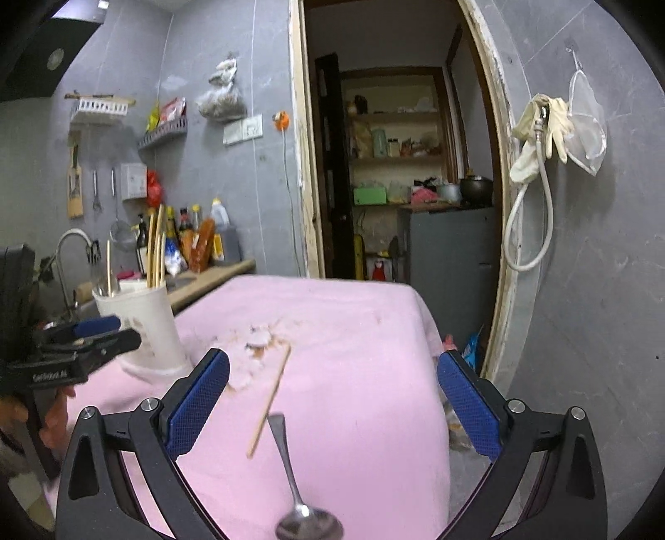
Question: Find the depth of pixel (162,153).
A: 186 inches
B: 36 inches
C: 107 inches
D: 62 inches
Answer: B

Question: Please report the distance between the lens and pixel (287,349).
A: 14 inches
B: 22 inches
Answer: A

Question: I'm wondering how far pixel (213,434) is from pixel (287,349).
A: 3 inches
B: 7 inches
Answer: B

Question: In this picture, how far from the camera is pixel (177,235)?
A: 60 inches
B: 36 inches
Answer: B

Question: How far do you reckon pixel (162,153) is from pixel (357,316)?
A: 93 inches
B: 22 inches
C: 45 inches
Answer: C

